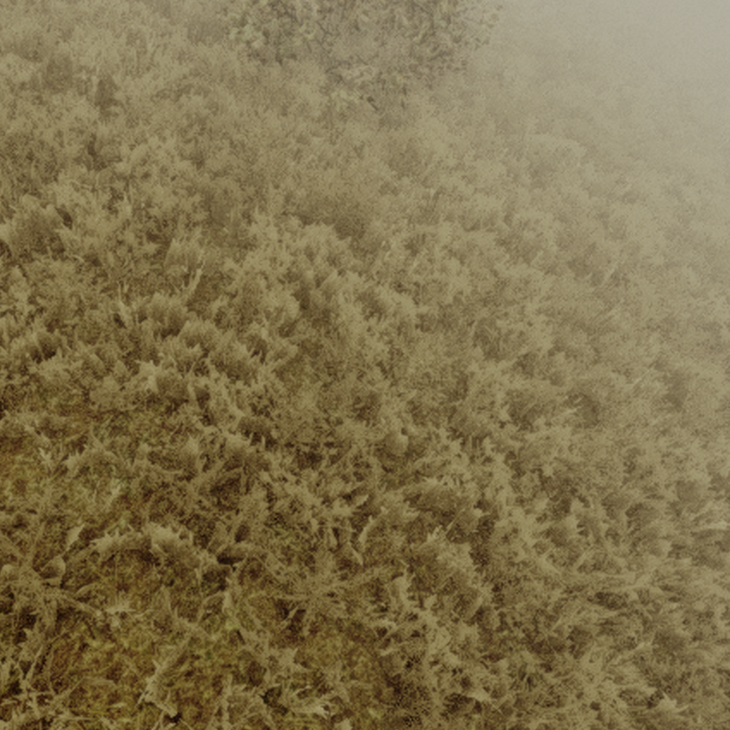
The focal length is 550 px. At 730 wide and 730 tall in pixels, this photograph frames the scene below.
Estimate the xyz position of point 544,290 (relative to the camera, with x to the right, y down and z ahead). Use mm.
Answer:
(1862, -800, 5627)

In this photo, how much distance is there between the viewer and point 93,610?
10.9 feet

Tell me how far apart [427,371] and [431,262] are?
175 centimetres

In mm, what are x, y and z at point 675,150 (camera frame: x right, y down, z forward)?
(5833, -4047, 9873)

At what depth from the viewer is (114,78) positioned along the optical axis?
533cm

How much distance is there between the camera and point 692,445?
17.4 feet

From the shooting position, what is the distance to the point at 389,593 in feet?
12.3

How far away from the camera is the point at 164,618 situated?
3393mm

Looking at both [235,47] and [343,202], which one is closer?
[343,202]

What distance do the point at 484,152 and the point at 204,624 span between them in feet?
20.8

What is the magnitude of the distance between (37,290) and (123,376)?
3.01ft

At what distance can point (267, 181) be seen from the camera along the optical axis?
549 centimetres

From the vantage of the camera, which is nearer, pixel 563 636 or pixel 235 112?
pixel 563 636

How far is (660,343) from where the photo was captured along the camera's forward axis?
6440 mm

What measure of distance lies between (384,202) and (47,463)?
151 inches

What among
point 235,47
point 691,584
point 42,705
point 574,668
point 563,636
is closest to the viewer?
point 42,705

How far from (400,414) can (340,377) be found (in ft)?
1.92

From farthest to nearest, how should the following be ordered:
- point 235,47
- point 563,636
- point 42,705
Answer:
point 235,47 > point 563,636 > point 42,705

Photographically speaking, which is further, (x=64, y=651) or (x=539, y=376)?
(x=539, y=376)

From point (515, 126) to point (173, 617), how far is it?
7.15 m

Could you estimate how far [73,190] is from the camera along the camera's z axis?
14.3 feet

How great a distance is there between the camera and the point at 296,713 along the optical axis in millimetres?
3472

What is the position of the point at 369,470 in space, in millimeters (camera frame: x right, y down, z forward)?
(36, 794, 4421)
